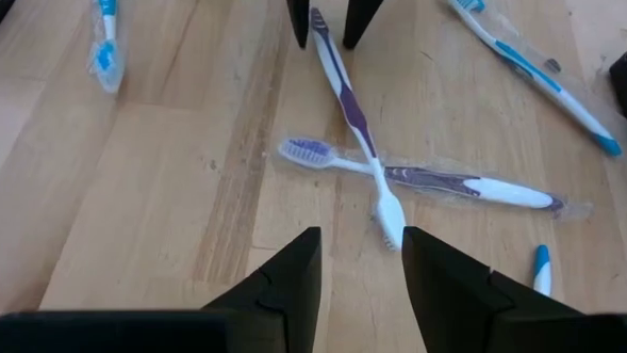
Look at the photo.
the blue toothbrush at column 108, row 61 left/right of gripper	left
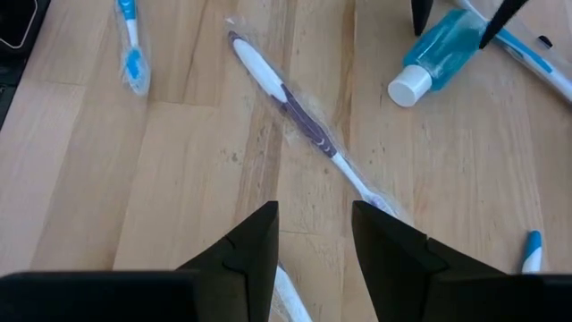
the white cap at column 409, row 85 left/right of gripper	right
